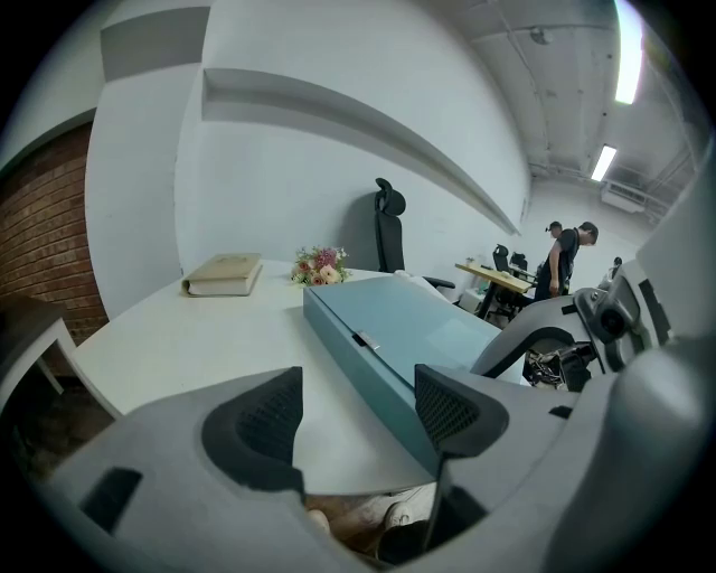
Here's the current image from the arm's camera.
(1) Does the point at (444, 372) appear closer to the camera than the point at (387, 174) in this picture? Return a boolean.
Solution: True
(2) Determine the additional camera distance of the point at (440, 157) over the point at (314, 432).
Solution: 82.1 centimeters
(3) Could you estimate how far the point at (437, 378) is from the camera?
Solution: 6.7 centimeters
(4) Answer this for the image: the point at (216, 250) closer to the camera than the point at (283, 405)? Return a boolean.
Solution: False
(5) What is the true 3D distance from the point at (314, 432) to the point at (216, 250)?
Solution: 79.5 centimeters
